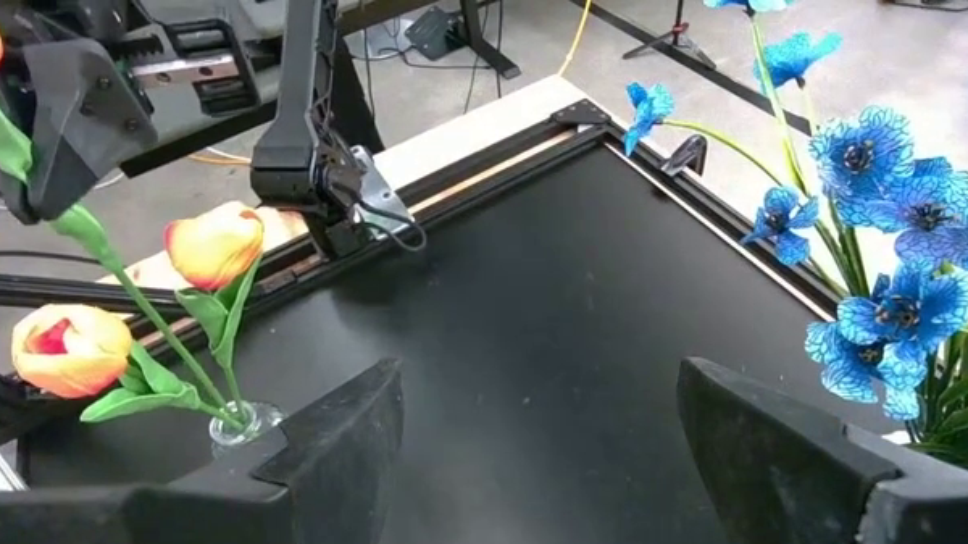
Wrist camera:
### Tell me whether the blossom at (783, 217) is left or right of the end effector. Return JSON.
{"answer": "right"}

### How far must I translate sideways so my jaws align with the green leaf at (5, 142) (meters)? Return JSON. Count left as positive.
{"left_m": 0.209}

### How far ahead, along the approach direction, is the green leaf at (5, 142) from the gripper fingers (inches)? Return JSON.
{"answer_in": 4.6}

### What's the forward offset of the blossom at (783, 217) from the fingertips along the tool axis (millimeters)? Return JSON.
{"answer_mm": 131}

